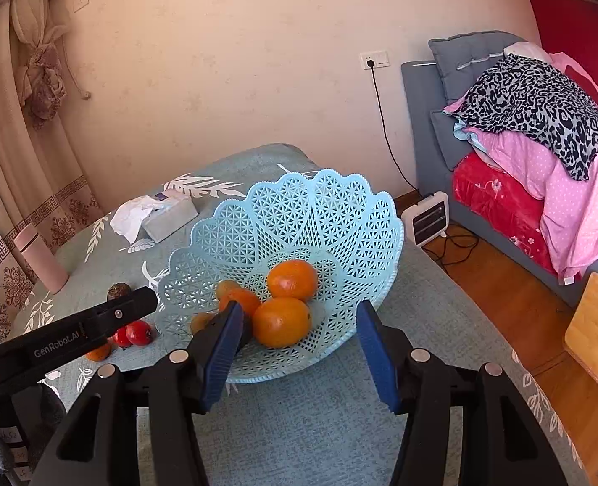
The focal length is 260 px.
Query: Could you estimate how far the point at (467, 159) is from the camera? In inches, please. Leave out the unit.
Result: 41.9
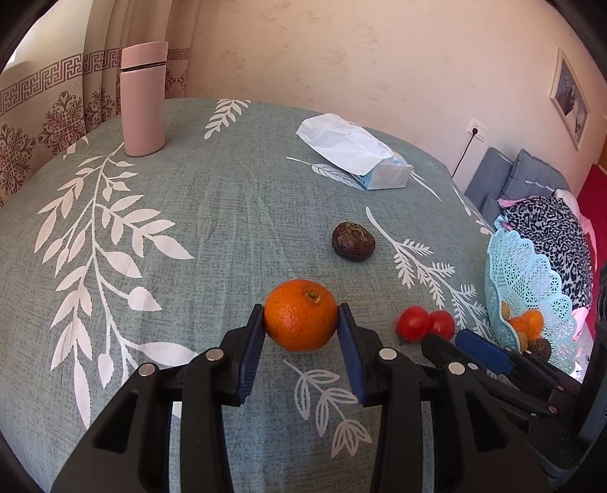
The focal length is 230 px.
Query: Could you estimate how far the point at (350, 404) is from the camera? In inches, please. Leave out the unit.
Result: 4.7
